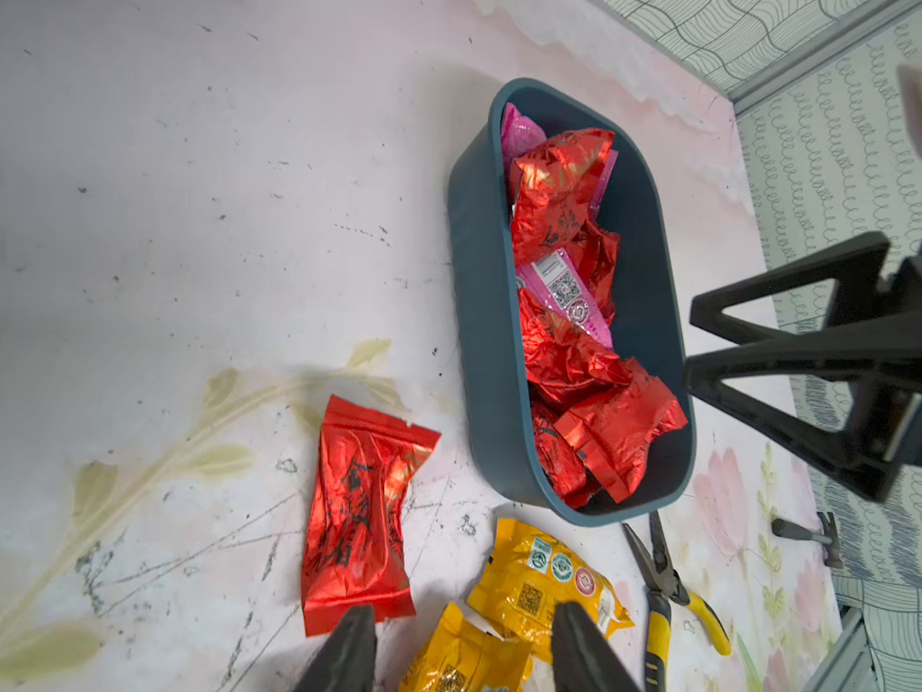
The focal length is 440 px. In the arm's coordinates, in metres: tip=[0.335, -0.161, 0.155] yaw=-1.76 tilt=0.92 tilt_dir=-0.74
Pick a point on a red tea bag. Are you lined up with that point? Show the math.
Red tea bag: pixel (363, 515)
Going straight down, the gripper lands at: (295, 568)
Error right in the picture ~ 0.024 m
Error up in the picture ~ 0.022 m
Picture right, in the arm's axes = (cos(yaw), sin(yaw)) = (cos(-1.76), sin(-1.76)) = (-0.188, -0.982)
Picture up, in the arm's axes = (-sin(yaw), cos(yaw)) = (0.982, -0.188)
Move = error right * picture right + error up * picture up = 0.024 * (-0.188, -0.982) + 0.022 * (0.982, -0.188) = (0.017, -0.028) m
Target = tip + move = (0.335, -0.161) + (0.017, -0.028) = (0.352, -0.189) m
Distance to move = sqrt(0.017**2 + (-0.028)**2) = 0.033 m
Lined up (within 0.02 m)? 0.033 >= 0.02, so no
